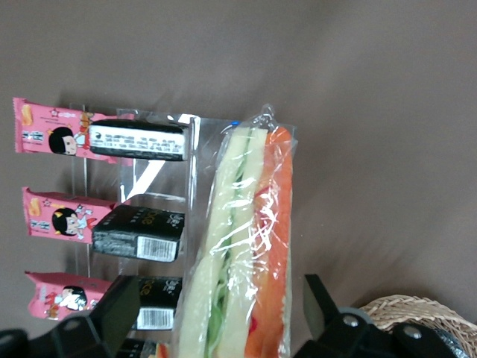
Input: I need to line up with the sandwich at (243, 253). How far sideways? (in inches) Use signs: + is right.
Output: 0.4
